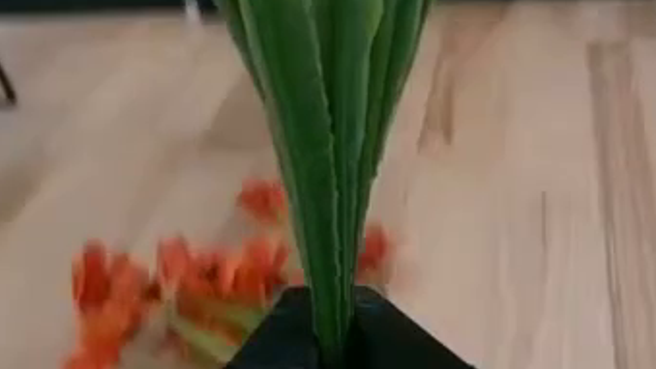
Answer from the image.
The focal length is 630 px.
Which one is more distant from the lens: the orange sprig located at <184, 286> or the point at <124, 93>?
From the camera's viewpoint, the farther of the orange sprig located at <184, 286> and the point at <124, 93> is the point at <124, 93>.
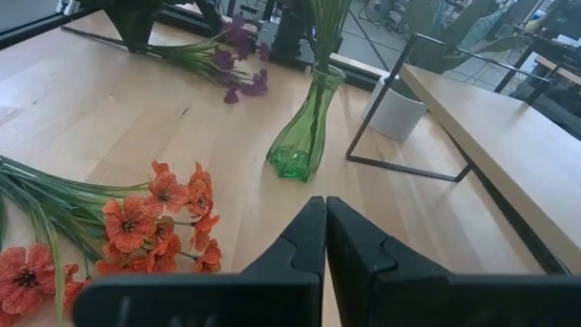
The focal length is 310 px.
Which one is more distant from the lens: the point at <36, 201> or the green vase located at <300, 133>?
From the camera's viewpoint, the farther of the point at <36, 201> and the green vase located at <300, 133> is the green vase located at <300, 133>.
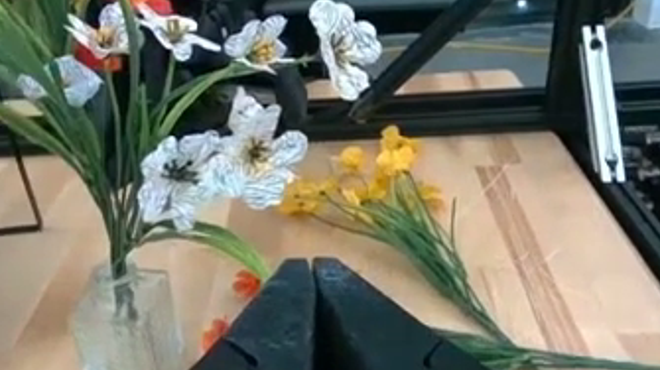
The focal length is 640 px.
Which one is more distant from the lens: the point at <290, 333> or the point at <469, 117>?
From the camera's viewpoint, the farther of the point at <290, 333> and the point at <469, 117> is the point at <469, 117>.
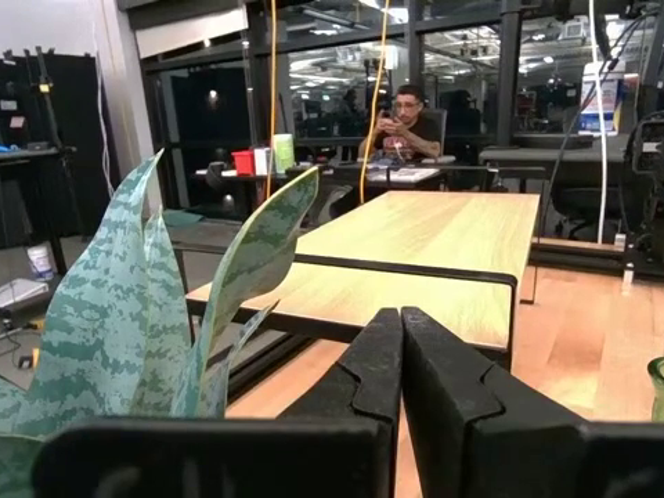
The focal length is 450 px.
Which one is more distant from the lens: the person located at <407, 126> or the point at <159, 68>?
From the camera's viewpoint, the farther of the person located at <407, 126> and the point at <159, 68> is the point at <159, 68>.
